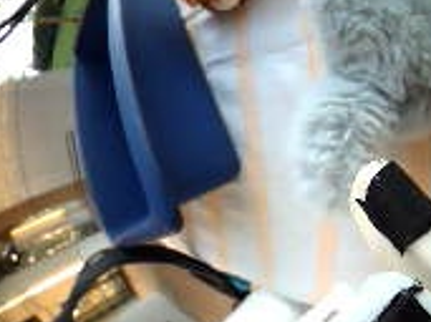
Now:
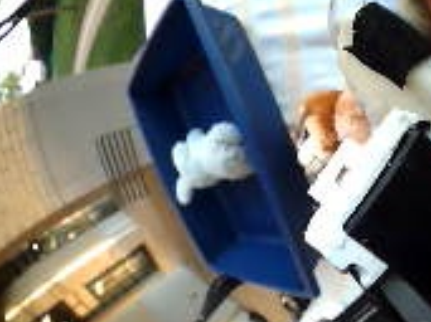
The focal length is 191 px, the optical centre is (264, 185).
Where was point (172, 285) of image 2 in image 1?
[149, 311]
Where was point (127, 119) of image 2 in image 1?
hidden
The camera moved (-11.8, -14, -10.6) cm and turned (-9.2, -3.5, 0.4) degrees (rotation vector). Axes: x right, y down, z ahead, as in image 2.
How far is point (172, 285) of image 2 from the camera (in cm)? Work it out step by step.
Match in image 1: (149, 311)
Lens distortion: too large to triangulate
Depth ≈ 369.6 cm
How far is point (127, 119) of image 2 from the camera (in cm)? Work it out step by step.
Match in image 1: hidden, so can't triangulate
Depth ≈ 113.6 cm
